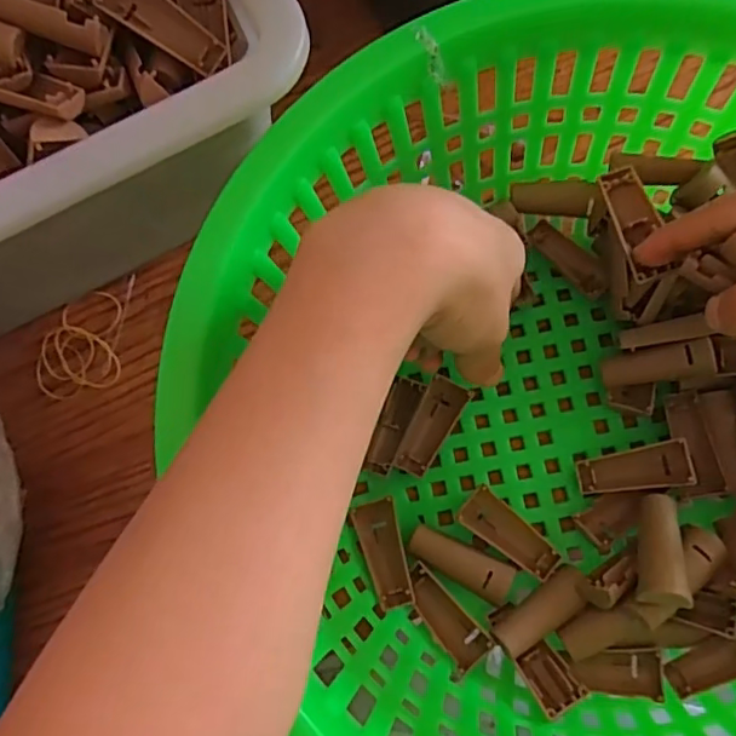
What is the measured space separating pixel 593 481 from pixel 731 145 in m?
0.16

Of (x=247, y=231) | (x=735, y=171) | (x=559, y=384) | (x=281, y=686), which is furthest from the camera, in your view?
(x=559, y=384)

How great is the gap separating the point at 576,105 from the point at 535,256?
0.257 feet

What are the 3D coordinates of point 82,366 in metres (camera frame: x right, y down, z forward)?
(-0.156, -0.001, 0.371)

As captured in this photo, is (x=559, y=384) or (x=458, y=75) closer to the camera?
(x=458, y=75)

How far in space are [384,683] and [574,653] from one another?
9.1 cm

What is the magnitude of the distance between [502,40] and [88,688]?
27.1cm

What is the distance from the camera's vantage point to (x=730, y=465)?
0.32 metres

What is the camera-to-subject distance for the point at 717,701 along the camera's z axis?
28.7 centimetres

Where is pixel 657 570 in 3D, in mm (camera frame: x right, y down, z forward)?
(121, 85, 284)

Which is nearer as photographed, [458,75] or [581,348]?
[458,75]

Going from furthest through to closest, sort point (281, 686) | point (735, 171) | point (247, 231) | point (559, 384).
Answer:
point (559, 384) > point (735, 171) > point (247, 231) > point (281, 686)

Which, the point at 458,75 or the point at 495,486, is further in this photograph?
the point at 495,486

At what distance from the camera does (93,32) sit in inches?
10.12

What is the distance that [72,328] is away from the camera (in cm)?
37.8

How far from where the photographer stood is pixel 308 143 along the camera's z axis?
26.7cm

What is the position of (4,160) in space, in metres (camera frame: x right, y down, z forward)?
(-0.151, -0.086, 0.281)

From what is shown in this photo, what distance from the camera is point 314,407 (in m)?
0.19

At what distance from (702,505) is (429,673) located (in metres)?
0.15

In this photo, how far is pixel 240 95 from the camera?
26.6cm

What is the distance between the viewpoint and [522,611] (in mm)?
305

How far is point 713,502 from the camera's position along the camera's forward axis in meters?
0.32

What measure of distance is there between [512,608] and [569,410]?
0.328ft
